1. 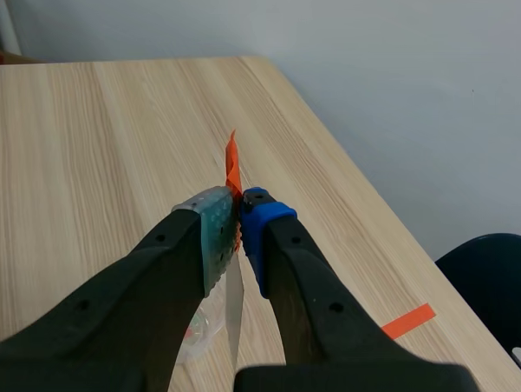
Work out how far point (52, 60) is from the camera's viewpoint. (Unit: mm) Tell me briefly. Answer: Point (52, 60) has a depth from the camera of 938 mm.
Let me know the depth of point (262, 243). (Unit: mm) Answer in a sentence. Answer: Judging by eye, point (262, 243) is 106 mm from the camera.
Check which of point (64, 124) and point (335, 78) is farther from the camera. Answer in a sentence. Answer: In this photo, of point (64, 124) and point (335, 78), the more distant one is point (335, 78).
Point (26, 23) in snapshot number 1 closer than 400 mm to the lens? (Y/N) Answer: N
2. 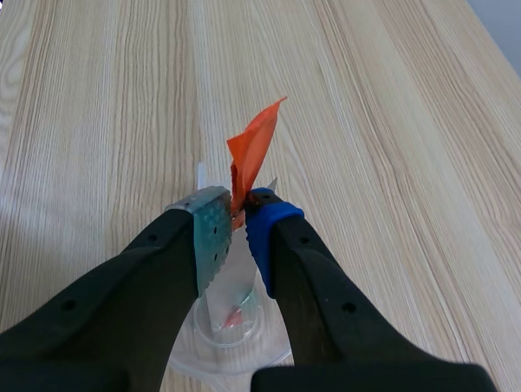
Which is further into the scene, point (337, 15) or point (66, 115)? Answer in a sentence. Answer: Of point (337, 15) and point (66, 115), the camera is farther from point (337, 15).
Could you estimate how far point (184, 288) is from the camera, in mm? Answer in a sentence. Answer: In this image, the depth of point (184, 288) is roughly 95 mm.
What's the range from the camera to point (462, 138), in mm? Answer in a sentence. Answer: Seen from the camera, point (462, 138) lies at a depth of 352 mm.
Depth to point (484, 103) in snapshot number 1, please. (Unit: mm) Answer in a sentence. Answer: The distance between the lens and point (484, 103) in snapshot number 1 is 801 mm.
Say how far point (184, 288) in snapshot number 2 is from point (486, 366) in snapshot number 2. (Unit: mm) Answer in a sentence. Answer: The vector from point (184, 288) in snapshot number 2 to point (486, 366) in snapshot number 2 has a length of 268 mm.
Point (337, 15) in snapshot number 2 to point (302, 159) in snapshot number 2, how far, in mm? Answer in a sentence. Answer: Point (302, 159) in snapshot number 2 lies at a distance from point (337, 15) in snapshot number 2 of about 233 mm.
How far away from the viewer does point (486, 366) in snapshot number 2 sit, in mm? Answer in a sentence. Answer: Along the camera's viewing axis, point (486, 366) in snapshot number 2 is 250 mm out.
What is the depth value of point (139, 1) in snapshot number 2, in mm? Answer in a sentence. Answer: Measured from the camera, point (139, 1) in snapshot number 2 is 407 mm away.
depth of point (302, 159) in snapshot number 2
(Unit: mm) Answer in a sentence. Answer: The z-distance from the camera to point (302, 159) in snapshot number 2 is 322 mm.
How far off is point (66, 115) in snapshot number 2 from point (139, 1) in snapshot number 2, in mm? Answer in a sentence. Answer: The vector from point (139, 1) in snapshot number 2 to point (66, 115) in snapshot number 2 has a length of 183 mm.
